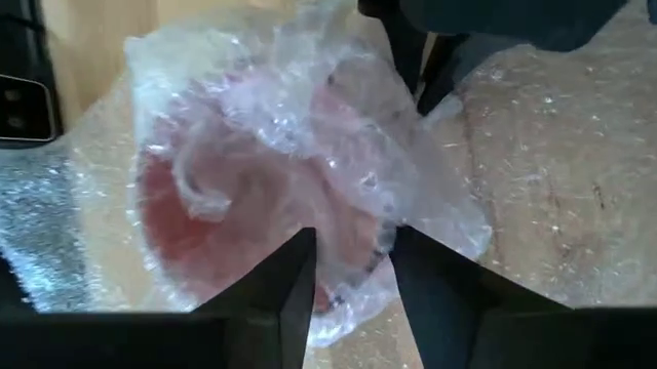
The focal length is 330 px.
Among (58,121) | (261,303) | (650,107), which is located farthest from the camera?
(58,121)

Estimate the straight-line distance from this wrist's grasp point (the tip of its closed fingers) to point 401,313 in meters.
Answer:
0.12

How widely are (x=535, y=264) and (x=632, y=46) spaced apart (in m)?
0.12

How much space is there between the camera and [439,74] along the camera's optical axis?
165mm

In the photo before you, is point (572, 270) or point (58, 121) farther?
point (58, 121)

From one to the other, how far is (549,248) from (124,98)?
0.28m

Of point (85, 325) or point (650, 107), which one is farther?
point (650, 107)

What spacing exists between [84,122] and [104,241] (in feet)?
0.29

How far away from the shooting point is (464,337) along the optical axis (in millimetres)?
64

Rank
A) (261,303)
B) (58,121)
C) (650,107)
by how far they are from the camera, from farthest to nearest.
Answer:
(58,121) > (650,107) > (261,303)

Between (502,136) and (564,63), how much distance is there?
0.155ft

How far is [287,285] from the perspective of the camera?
0.212ft

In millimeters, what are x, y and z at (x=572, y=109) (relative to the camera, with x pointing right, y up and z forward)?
(128, 40, 172)

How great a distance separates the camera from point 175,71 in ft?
0.33

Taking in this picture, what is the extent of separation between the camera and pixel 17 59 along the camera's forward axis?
0.22 m

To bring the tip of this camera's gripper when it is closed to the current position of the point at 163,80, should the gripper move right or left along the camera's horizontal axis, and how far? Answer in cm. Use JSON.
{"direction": "left", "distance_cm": 6.1}

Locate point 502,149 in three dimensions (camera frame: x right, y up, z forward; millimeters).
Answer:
(96, 20, 181)

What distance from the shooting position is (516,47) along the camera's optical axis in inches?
6.92

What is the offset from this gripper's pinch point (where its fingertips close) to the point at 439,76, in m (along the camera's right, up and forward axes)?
(0.045, 0.073, 0.057)

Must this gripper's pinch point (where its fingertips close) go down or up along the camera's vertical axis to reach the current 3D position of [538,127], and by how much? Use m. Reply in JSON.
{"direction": "up", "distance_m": 0.050}

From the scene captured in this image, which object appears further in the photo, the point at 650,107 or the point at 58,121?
the point at 58,121

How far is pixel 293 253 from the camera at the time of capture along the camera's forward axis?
0.08m

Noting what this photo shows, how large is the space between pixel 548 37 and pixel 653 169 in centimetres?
13.5

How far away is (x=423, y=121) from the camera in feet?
0.62

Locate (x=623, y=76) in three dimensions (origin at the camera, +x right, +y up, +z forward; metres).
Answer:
(0.149, 0.055, 0.166)

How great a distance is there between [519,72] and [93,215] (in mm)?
296

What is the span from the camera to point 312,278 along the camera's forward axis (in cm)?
8.7
